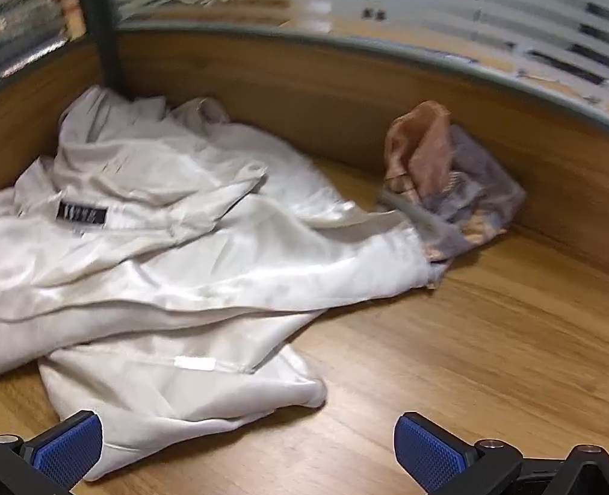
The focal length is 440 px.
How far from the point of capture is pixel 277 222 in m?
0.36

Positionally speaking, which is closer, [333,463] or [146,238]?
[333,463]

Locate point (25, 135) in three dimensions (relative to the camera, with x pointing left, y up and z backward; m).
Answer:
(0.336, 0.148, -0.467)

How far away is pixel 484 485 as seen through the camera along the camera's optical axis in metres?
0.07

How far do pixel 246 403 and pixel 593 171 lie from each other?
356 millimetres

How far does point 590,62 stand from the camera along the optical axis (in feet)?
1.01

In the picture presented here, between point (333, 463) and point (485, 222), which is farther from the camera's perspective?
point (485, 222)

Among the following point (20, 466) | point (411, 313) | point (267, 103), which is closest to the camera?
point (20, 466)

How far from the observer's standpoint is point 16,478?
0.06 m

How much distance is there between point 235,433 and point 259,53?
369mm

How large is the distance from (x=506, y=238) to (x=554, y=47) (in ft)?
0.60

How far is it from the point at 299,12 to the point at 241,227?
226 millimetres

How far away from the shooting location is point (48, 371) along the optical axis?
27.2 centimetres

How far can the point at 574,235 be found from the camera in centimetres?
38.4

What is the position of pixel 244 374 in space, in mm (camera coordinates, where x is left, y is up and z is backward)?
(36, -77, -264)

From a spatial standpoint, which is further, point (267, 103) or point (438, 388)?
point (267, 103)

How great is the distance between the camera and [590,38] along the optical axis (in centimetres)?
29.7

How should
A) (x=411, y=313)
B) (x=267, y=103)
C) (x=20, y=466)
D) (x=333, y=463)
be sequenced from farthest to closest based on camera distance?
(x=267, y=103), (x=411, y=313), (x=333, y=463), (x=20, y=466)

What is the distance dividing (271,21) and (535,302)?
362 mm

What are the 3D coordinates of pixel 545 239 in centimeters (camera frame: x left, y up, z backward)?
(-23.6, 1.3, -39.5)

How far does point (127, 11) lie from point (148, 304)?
15.93 inches

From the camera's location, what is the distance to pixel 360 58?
1.313 ft

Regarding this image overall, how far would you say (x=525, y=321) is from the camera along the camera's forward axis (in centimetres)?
32.4
